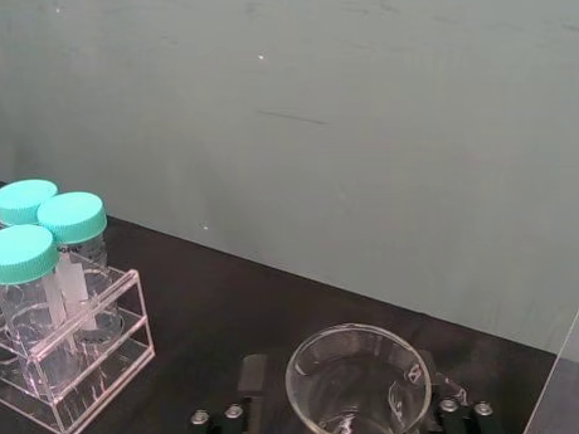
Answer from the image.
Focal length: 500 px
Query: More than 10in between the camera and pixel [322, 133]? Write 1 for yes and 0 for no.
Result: 1
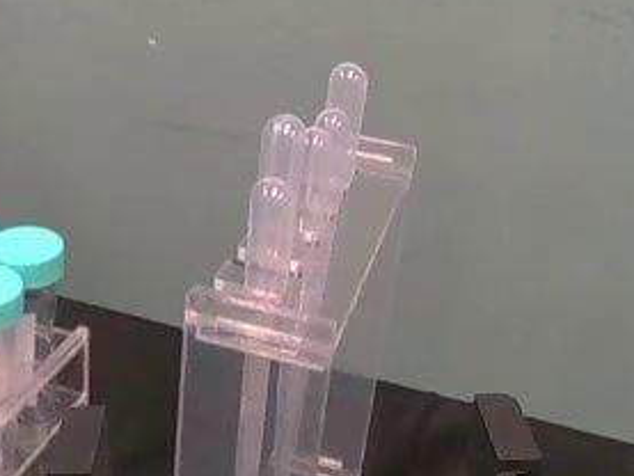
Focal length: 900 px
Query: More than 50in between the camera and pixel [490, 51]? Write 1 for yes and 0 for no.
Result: 0
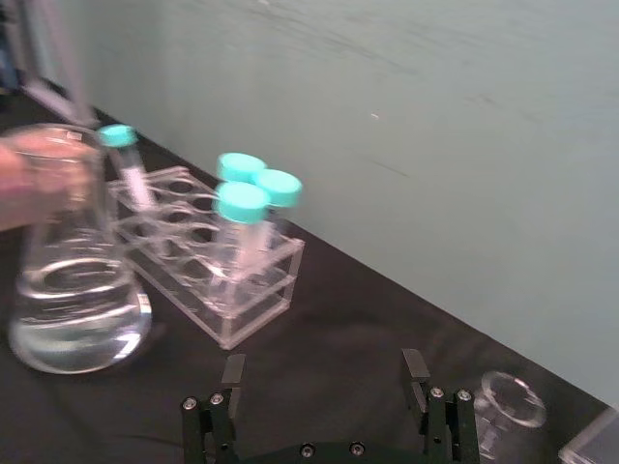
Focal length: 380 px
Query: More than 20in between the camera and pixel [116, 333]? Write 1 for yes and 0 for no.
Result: 0
